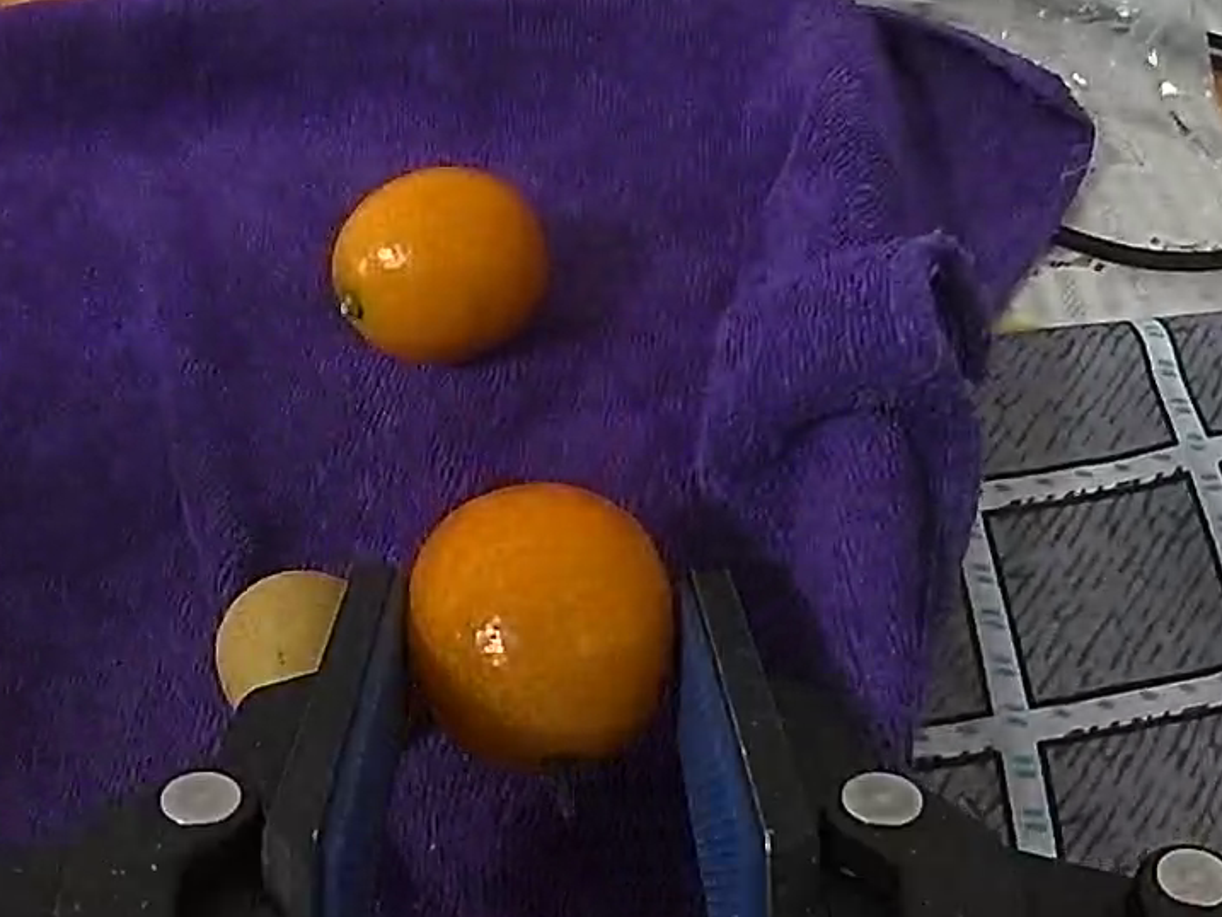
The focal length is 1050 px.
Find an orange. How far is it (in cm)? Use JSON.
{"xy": [542, 592], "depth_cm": 10.4}
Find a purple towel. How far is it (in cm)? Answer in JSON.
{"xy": [51, 384], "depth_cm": 18.5}
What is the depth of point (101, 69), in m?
0.23
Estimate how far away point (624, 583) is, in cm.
10.7
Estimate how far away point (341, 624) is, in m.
0.10
